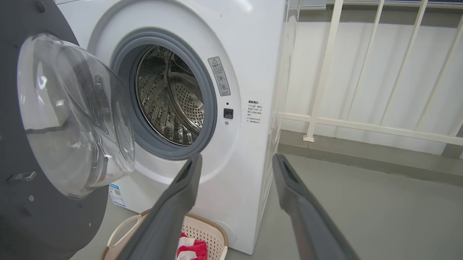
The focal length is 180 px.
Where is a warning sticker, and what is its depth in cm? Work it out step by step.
Location: (214, 60)
Endpoints: (213, 57), (226, 95)
Apparent size = √((226 − 213)² + (95 − 57)²) = 40 px
Real size ≈ 8.0 cm
Depth = focal length × real size ÷ apparent size = 180 × 8.0 ÷ 40 = 36.0 cm
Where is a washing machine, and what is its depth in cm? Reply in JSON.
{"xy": [195, 55], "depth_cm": 37.0}
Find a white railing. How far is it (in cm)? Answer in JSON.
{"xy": [314, 119], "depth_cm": 106.7}
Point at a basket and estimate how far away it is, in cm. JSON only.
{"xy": [200, 228], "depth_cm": 50.8}
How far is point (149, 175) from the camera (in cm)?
54.4
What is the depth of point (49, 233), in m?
0.195
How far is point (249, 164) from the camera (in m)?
0.397
